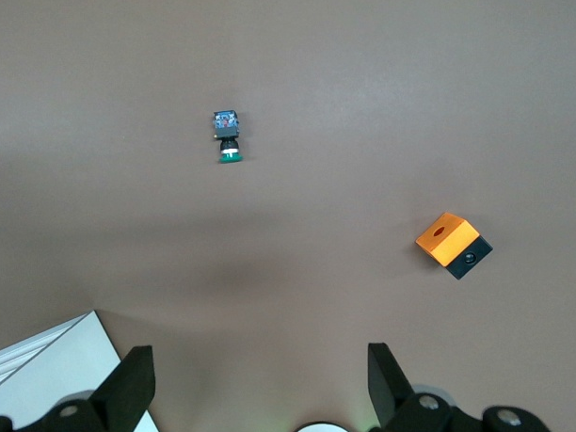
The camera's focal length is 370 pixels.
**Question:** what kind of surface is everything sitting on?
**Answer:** plain, smooth grey-beige surface

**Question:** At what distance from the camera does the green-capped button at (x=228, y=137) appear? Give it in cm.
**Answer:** 58.0

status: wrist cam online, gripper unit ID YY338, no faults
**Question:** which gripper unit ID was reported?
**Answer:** YY338

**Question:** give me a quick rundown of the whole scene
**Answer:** View looks down past two black gripper fingers at a mostly empty surface. There's an orange and black block on the right and a small blue and black part with a green end near the upper middle. A white angular object sits at the lower left, and the edge of something white and round shows at the bottom.

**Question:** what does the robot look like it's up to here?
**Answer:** Not clear from one frame, but the open gripper is over a few small objects, so it may be about to pick one up.

